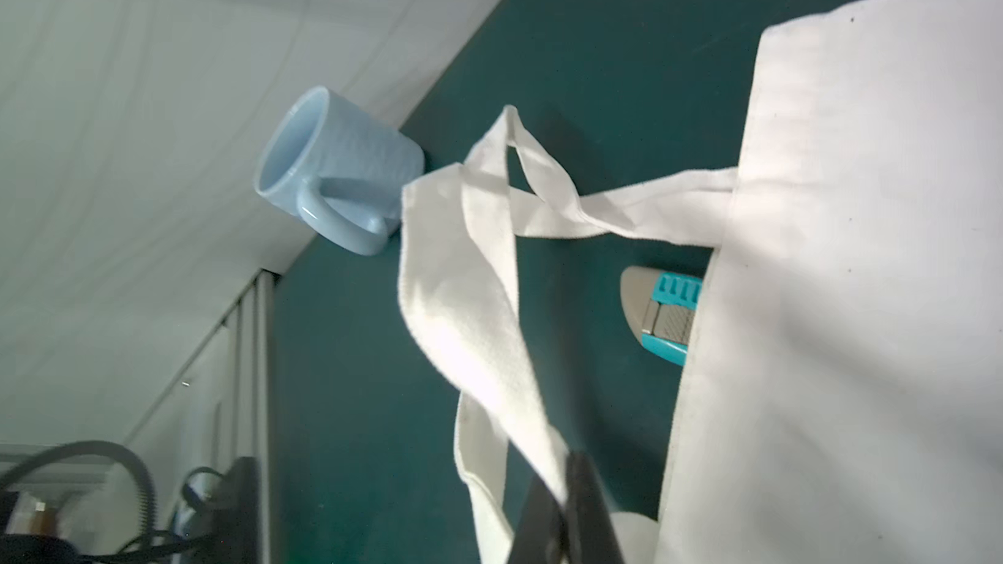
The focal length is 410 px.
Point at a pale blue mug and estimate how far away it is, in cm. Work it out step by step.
Location: (338, 164)
Edges: (308, 223), (373, 119)
Size in the image = √((373 − 308)² + (223 − 119)²) = 123 px
True size ≈ 9.2 cm
Distance from the camera = focal length × true size ÷ size in the image = 410 × 9.2 ÷ 123 = 30.7 cm
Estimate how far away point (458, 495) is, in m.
0.211
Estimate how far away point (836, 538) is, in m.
0.123
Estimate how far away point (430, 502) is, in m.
0.219
